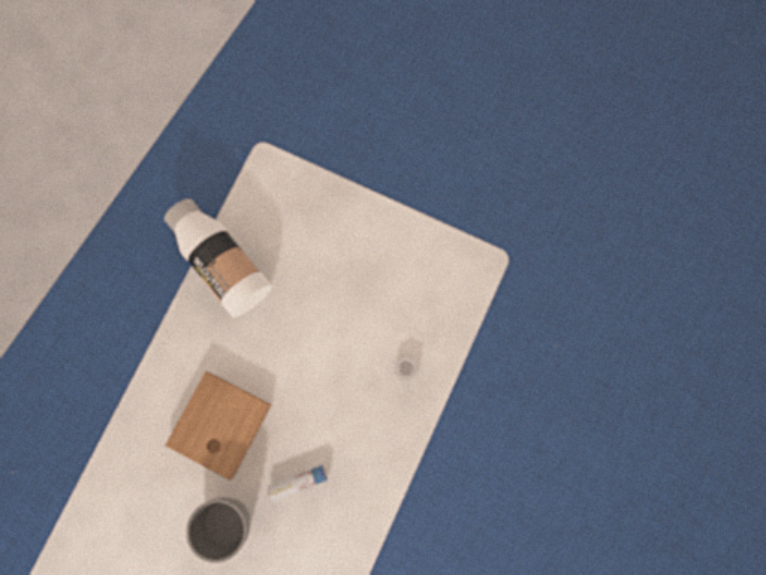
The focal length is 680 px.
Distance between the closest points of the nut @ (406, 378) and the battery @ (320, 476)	0.099 m
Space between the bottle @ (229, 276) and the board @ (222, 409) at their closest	0.053 m
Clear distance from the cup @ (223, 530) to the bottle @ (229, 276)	0.151 m
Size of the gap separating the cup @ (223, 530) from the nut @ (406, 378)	0.167 m
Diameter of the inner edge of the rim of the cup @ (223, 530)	0.044 m
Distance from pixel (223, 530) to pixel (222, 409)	0.102 m
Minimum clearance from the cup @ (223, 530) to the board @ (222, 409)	0.014 m
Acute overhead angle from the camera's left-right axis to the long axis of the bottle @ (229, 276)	50 deg
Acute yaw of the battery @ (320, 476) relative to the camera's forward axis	69 deg
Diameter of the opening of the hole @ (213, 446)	0.012 m
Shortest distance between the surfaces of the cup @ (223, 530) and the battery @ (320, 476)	0.021 m
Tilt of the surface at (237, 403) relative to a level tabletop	0 deg
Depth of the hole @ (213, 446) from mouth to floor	0.006 m
